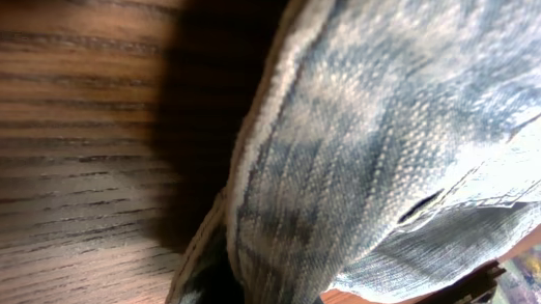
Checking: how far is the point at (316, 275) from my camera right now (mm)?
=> 74 mm
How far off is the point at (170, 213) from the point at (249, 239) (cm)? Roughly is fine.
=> 2 cm
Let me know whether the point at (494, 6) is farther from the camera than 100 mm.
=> no
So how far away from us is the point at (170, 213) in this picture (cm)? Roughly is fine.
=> 7 cm
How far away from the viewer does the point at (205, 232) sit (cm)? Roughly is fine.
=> 7 cm
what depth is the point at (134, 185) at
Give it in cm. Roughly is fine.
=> 6 cm
